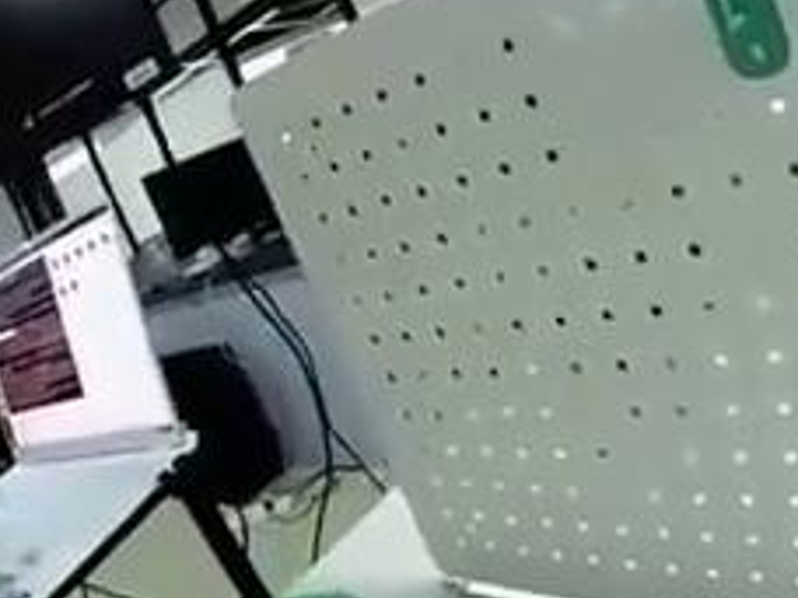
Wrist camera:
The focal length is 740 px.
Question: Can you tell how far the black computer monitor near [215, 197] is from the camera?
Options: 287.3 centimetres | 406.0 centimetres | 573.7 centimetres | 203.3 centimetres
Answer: 287.3 centimetres

